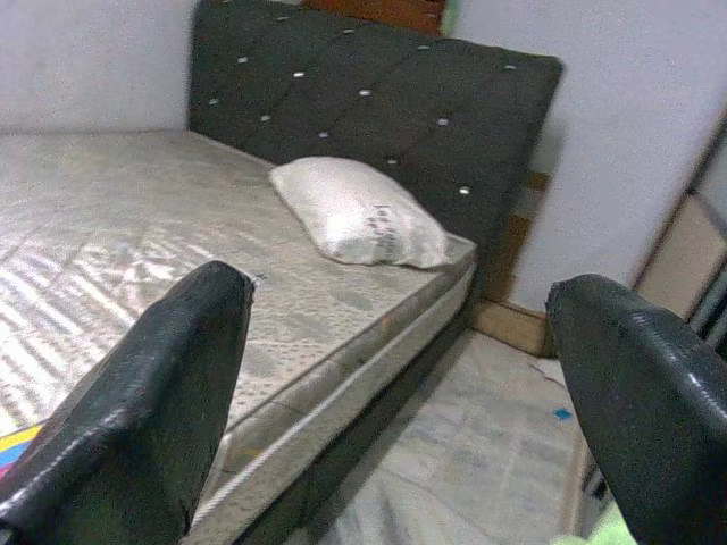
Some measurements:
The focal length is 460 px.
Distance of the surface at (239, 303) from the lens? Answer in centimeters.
9.3 cm.
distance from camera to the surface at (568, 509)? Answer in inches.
41.6 in.
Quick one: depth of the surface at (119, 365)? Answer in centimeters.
6.3 cm.
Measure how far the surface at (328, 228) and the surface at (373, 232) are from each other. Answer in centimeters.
10.4 cm.
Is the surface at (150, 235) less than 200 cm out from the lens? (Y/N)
Y.
